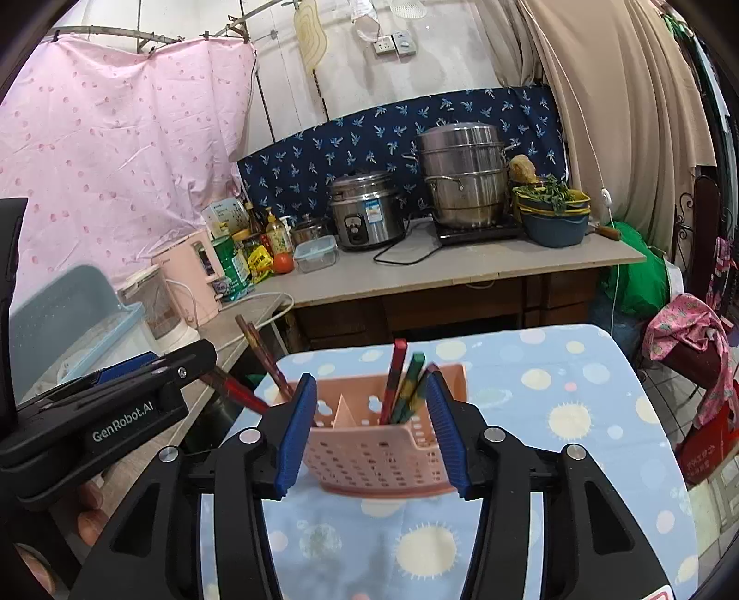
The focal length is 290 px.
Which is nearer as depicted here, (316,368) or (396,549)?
(396,549)

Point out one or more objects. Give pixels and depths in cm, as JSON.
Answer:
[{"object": "holder", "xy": [369, 454], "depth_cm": 23.4}]

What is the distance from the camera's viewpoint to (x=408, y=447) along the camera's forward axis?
222 mm

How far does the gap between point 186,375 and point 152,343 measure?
435mm

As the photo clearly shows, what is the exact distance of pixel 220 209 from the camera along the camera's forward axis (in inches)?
41.48

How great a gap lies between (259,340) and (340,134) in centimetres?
105.1

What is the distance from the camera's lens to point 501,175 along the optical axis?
73.0 centimetres

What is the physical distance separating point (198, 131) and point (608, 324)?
1710mm

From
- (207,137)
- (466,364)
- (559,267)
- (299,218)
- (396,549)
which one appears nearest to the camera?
(396,549)

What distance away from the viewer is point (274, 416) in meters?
0.088

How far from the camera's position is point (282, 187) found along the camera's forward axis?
118.3 centimetres

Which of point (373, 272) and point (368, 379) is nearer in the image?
point (368, 379)

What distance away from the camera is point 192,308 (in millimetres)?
682

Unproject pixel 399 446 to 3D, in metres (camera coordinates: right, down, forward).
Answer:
(0.024, 0.114, 0.222)

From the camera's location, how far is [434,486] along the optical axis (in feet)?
0.864

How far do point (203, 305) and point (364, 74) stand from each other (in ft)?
3.751

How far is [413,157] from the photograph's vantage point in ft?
3.388

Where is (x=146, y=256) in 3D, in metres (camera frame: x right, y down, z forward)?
(-0.692, -0.164, 0.669)
